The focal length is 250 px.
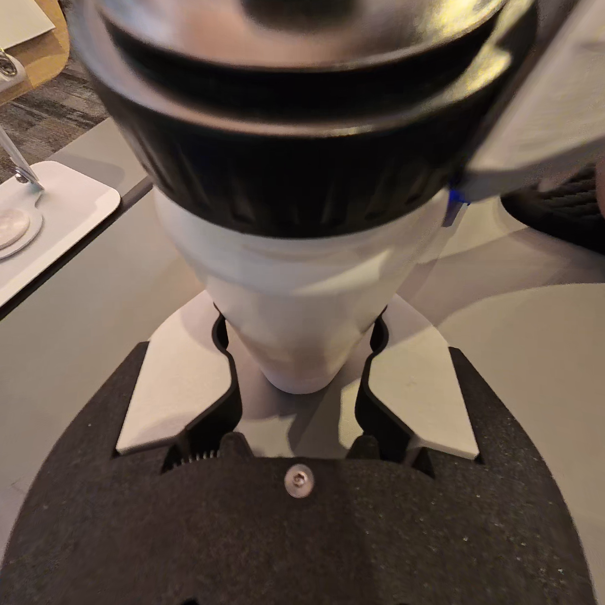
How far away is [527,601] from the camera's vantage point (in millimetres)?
37

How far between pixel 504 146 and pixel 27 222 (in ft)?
1.41

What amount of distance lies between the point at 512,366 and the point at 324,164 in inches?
10.40

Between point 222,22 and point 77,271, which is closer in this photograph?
point 222,22

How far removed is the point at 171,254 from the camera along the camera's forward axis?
0.28 metres

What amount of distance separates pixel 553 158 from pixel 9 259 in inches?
16.94

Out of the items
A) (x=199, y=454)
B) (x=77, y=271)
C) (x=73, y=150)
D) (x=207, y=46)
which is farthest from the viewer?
(x=73, y=150)

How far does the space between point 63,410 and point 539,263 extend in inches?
18.29

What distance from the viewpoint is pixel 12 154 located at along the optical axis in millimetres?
270

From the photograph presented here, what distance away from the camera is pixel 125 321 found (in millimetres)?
245

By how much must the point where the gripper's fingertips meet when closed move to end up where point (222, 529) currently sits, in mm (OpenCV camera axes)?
(-13, 46, -101)

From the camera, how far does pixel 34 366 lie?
0.23m

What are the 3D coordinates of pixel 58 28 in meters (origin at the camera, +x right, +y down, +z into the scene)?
(-0.202, -0.227, 0.210)

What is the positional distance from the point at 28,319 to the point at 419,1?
0.36 metres

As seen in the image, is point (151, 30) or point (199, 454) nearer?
point (151, 30)

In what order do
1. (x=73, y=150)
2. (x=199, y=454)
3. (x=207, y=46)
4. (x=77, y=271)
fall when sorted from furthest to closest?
(x=73, y=150) → (x=77, y=271) → (x=199, y=454) → (x=207, y=46)

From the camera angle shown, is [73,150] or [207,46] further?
[73,150]

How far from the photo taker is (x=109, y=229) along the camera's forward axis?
296 millimetres

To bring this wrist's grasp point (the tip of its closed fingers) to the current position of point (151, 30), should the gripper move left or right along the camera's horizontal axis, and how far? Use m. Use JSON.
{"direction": "left", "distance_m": 0.019}

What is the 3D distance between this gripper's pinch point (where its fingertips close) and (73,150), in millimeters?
449

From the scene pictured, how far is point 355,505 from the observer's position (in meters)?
0.05

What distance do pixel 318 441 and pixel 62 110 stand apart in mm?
2664

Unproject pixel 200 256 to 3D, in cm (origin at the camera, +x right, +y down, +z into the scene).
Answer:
(-2.4, -1.1, 6.1)

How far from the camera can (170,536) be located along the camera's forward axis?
0.04 m

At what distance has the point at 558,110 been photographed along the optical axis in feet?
0.12

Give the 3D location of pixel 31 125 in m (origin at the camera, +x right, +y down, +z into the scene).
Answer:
(-1.788, -1.169, 1.674)

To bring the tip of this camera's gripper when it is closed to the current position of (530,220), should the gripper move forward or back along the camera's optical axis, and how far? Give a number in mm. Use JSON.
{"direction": "forward", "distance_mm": 136}
